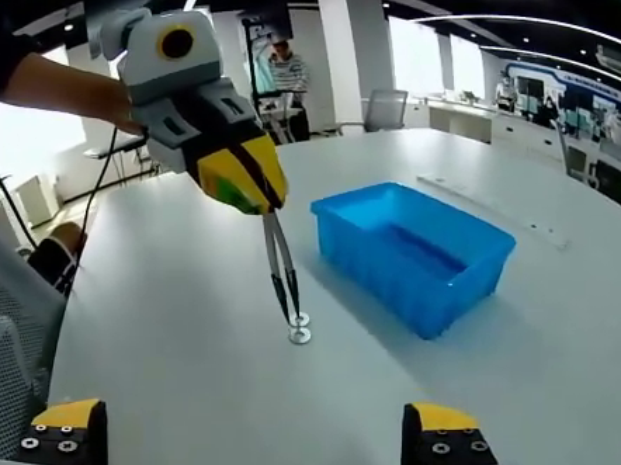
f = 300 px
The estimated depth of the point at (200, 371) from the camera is 176 mm.
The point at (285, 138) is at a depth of 2412 mm.
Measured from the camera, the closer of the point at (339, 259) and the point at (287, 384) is the point at (287, 384).
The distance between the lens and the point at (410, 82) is 4522 mm.
